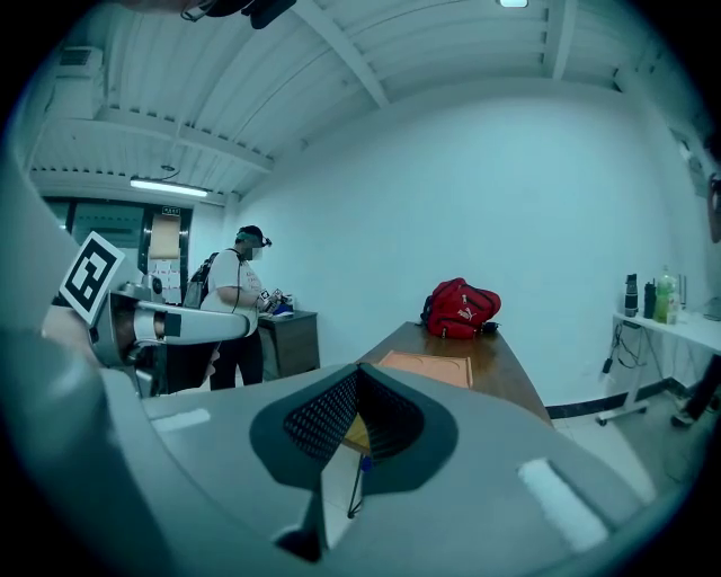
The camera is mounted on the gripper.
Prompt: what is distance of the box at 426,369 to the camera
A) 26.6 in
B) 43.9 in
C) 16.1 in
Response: C

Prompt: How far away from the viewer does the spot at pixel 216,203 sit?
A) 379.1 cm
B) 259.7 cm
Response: B

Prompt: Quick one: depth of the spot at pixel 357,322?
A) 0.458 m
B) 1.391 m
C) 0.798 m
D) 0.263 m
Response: B

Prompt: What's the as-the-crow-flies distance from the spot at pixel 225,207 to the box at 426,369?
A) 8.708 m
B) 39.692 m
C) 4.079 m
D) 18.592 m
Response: C

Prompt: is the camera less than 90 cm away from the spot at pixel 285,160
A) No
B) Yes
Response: A

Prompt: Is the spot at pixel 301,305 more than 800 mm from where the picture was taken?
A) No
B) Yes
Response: B

